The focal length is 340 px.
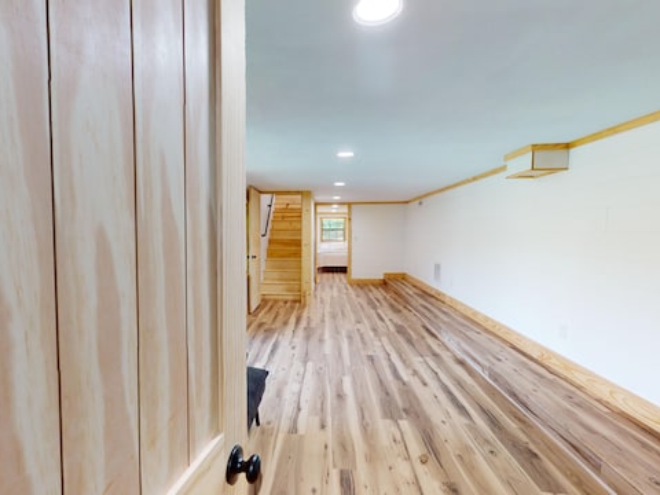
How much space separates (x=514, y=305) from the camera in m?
4.21

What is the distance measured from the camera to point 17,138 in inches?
10.4

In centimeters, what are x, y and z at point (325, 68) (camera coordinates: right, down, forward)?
(-4, -86, 166)

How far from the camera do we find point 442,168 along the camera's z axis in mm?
4377

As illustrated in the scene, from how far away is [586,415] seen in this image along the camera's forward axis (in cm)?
271

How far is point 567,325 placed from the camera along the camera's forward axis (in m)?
3.37

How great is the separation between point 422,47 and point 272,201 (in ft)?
20.7

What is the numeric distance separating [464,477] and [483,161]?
315 cm

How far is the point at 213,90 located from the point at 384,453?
2.25 meters

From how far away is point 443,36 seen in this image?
4.78 ft

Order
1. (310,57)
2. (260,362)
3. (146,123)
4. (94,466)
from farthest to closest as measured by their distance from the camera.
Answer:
(260,362)
(310,57)
(146,123)
(94,466)

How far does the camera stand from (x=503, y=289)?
445 cm

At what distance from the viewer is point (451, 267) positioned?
609 cm

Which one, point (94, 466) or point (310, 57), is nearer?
point (94, 466)

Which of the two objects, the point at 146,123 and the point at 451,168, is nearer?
the point at 146,123

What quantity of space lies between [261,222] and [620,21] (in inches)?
224

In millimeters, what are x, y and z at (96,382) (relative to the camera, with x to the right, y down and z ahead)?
(-266, 154, 359)

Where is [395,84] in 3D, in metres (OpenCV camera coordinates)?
(0.33, -0.87, 1.89)

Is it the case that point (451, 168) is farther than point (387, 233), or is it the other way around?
point (387, 233)

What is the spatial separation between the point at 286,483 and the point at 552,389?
2.37m

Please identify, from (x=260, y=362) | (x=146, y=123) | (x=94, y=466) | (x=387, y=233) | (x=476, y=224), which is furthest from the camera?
(x=387, y=233)

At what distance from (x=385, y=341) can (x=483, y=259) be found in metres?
1.87

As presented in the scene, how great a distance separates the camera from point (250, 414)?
203cm
